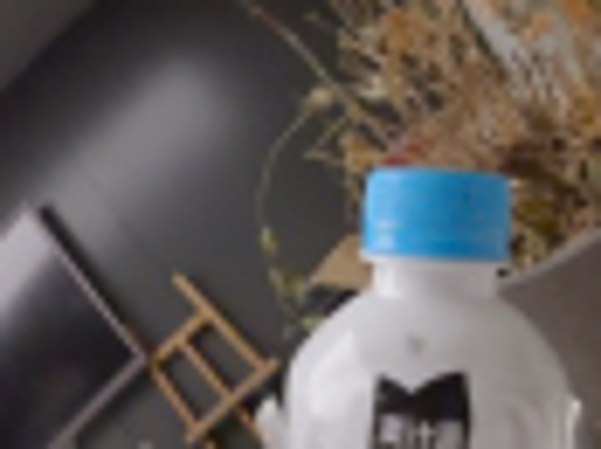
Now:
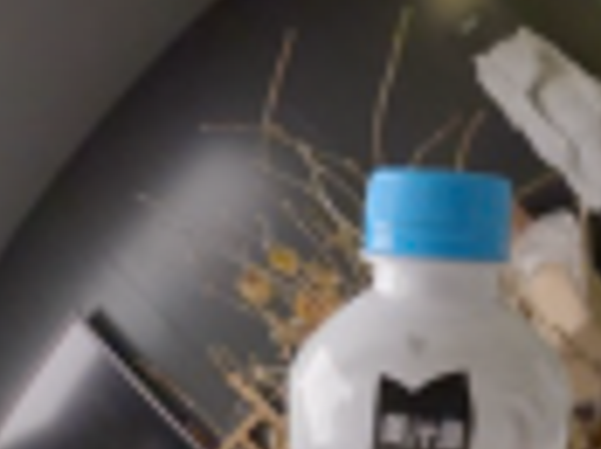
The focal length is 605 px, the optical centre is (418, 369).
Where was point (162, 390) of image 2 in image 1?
[106, 289]
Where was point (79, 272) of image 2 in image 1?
[35, 163]
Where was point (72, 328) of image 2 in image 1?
[20, 221]
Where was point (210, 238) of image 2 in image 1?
[173, 136]
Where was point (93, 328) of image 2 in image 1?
[44, 222]
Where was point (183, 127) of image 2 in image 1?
[160, 27]
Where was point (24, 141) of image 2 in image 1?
[3, 24]
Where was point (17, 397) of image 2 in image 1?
out of view
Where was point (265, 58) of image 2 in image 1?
out of view
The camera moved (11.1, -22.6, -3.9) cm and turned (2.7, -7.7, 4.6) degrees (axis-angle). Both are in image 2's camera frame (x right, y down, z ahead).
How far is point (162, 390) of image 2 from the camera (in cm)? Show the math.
Match in image 1: (106, 289)
Lens distortion: too large to triangulate
Estimated depth ≈ 252.7 cm
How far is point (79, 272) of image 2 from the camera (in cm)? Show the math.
Match in image 1: (35, 163)
Lens distortion: too large to triangulate
Estimated depth ≈ 245.2 cm
